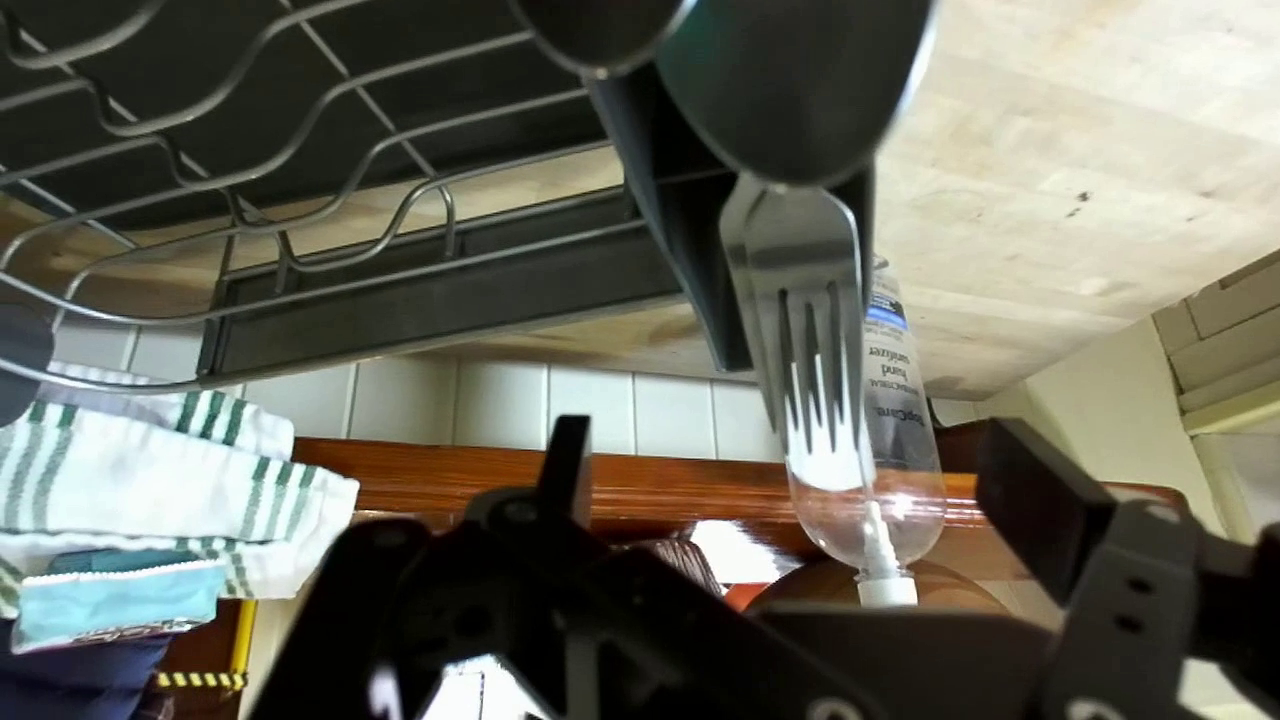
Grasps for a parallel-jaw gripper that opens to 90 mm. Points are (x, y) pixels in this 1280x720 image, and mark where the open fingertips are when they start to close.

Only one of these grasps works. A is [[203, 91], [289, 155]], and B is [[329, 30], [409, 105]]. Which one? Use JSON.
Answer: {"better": "A", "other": "misses"}

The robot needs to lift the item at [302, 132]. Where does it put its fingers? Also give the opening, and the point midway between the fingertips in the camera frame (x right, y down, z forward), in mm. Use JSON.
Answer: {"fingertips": [[220, 102], [273, 147]], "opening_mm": 26, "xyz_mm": [-151, -90, 279]}

